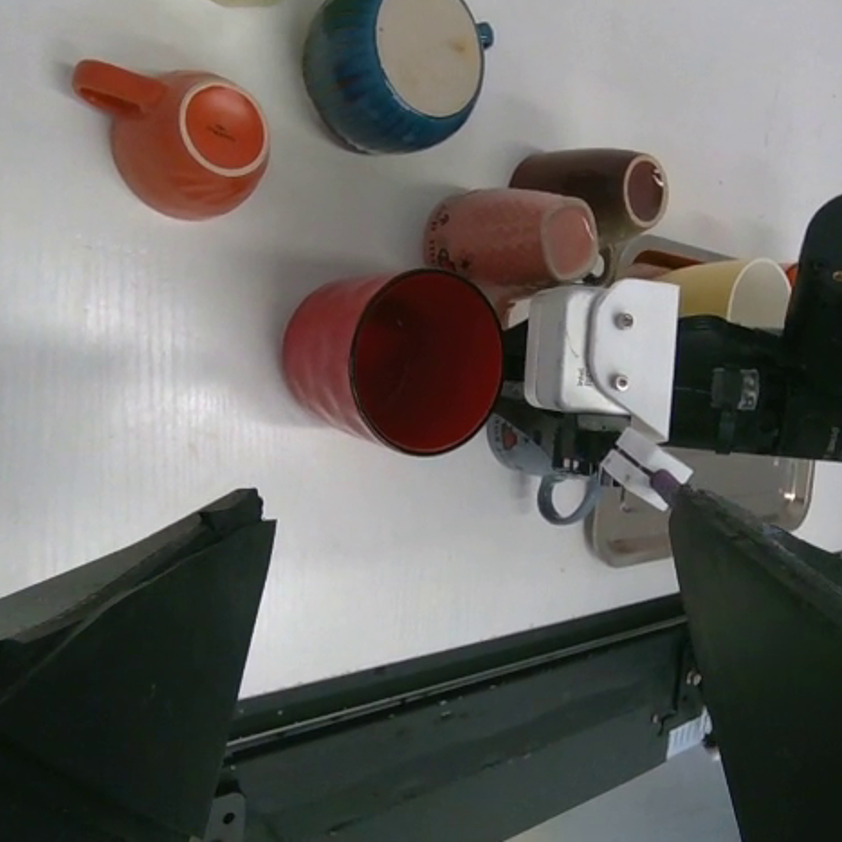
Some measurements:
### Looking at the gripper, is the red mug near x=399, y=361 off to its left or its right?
Left

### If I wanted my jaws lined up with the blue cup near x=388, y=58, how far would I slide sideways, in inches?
Left: 1.6 inches

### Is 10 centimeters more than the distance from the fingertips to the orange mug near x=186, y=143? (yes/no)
No

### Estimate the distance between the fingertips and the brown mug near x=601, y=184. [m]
Around 0.308 meters

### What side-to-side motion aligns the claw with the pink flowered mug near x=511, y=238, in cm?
Right: 1.8 centimeters

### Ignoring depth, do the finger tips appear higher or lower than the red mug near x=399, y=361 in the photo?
Lower

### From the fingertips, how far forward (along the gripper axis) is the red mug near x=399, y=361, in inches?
Around 8.1 inches

